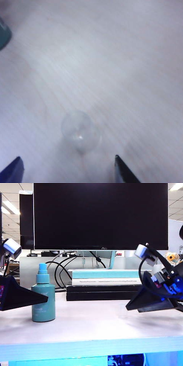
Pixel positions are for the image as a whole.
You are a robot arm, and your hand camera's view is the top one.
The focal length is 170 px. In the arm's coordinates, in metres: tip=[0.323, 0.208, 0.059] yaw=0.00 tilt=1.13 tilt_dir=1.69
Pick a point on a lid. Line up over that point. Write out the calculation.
Lid: pixel (80, 130)
Spot straight below the gripper: (83, 167)
Gap right in the picture ≈ -0.003 m
Gap up in the picture ≈ 0.026 m
Picture right, in the arm's axes = (cos(yaw), sin(yaw)) = (cos(0.00), sin(0.00)) = (1.000, 0.000)
Picture up, in the arm's axes = (-sin(yaw), cos(yaw)) = (0.000, 1.000)
Move = gap right · picture right + gap up · picture up = -0.003 · (1.000, 0.000) + 0.026 · (0.000, 1.000) = (-0.003, 0.026) m
Goal = tip + move = (0.323, 0.208) + (-0.003, 0.026) = (0.320, 0.234) m
Length of the move = √((-0.003)² + 0.026²) = 0.026 m
Lined up already (within 0.02 m)? 0.026 ≥ 0.02, so no
